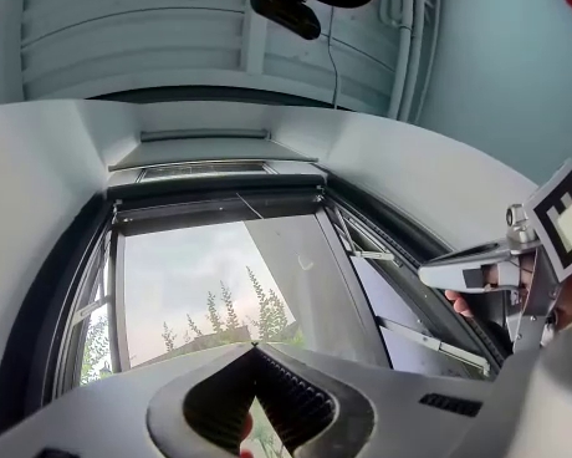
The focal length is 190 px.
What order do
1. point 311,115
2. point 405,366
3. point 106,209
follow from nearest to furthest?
point 106,209, point 405,366, point 311,115

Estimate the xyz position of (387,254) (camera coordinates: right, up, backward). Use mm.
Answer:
(270, -63, -476)

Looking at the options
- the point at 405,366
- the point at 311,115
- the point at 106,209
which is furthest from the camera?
the point at 311,115

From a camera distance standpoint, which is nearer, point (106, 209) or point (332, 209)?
point (106, 209)

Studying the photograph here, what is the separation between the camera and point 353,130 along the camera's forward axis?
1.948 feet

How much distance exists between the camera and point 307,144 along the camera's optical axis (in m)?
0.829

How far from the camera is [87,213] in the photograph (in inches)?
11.04

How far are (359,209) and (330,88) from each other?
1272mm

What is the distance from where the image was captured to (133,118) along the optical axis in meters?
0.665

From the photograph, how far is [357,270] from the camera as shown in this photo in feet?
1.875

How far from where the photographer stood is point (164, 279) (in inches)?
15.93

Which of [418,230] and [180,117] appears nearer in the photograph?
[418,230]

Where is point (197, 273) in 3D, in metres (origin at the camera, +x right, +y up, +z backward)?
(-0.231, -0.114, -0.448)

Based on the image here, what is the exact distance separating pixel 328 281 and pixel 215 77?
4.126ft

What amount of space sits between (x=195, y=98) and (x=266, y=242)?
984 mm

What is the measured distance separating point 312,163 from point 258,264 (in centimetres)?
49.3

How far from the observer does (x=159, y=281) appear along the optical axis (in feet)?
1.298

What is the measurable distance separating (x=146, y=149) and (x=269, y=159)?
0.553 metres

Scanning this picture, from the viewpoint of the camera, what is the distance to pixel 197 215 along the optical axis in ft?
1.649

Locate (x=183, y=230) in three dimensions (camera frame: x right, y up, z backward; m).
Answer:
(-0.296, -0.001, -0.499)

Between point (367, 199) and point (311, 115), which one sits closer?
point (367, 199)

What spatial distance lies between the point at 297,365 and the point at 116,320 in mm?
450

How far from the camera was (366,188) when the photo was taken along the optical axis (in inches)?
23.30
